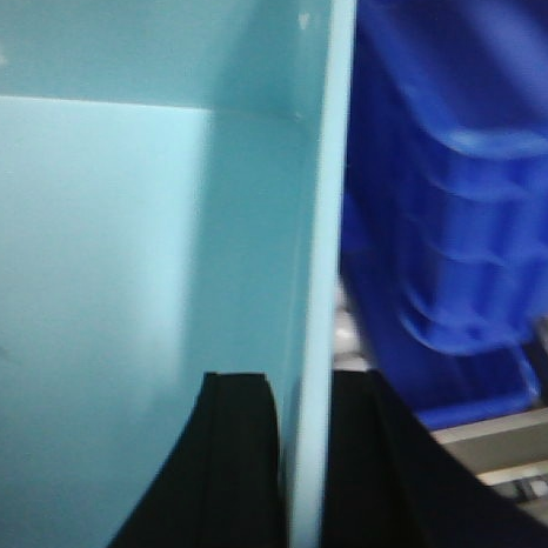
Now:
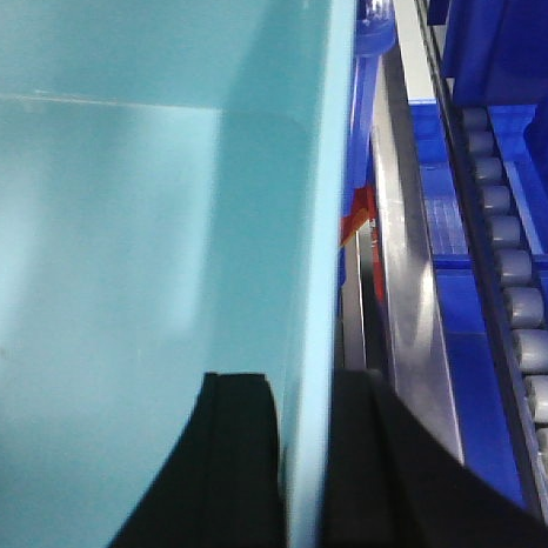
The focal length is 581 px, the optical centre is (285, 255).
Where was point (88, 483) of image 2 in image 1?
[91, 490]
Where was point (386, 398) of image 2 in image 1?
on the gripper
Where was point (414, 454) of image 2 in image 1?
on the gripper
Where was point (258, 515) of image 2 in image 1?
on the gripper
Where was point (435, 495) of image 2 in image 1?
on the gripper
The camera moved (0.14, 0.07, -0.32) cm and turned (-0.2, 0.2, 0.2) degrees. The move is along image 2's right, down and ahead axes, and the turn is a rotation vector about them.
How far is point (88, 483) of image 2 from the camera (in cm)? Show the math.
Same point in image 1: (91, 490)
Lens distortion: small
Corrected for the turn = (91, 490) rotated by (0.2, -0.2, -0.2) degrees = (90, 489)
Shift in y = 489 - 483 = 6 px, too small to triangulate
Depth ≈ 19.6 cm
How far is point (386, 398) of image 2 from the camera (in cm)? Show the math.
Same point in image 1: it moves with the camera, so can't triangulate
Depth ≈ 9.8 cm
